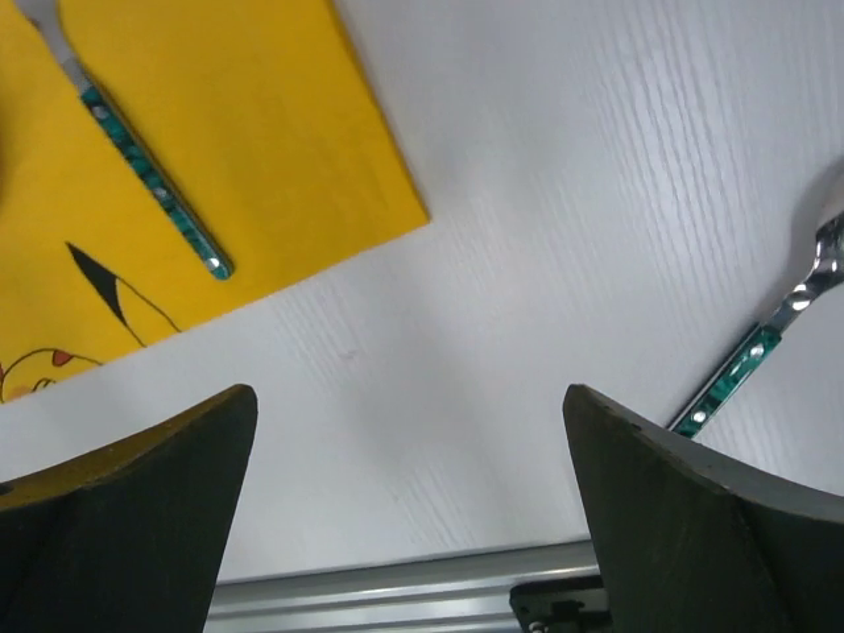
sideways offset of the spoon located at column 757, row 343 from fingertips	171 mm right
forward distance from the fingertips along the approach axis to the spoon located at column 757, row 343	74 mm
